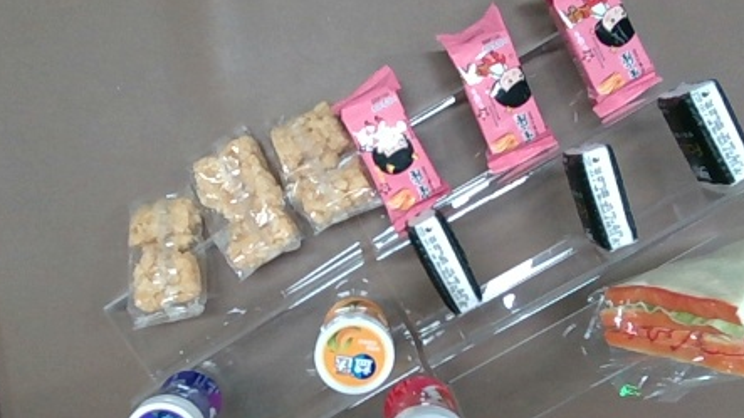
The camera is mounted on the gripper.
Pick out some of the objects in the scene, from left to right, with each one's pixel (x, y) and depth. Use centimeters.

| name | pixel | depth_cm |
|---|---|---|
| pink snack packet | [397, 161] | 52.3 |
| pink snack packet | [487, 62] | 51.1 |

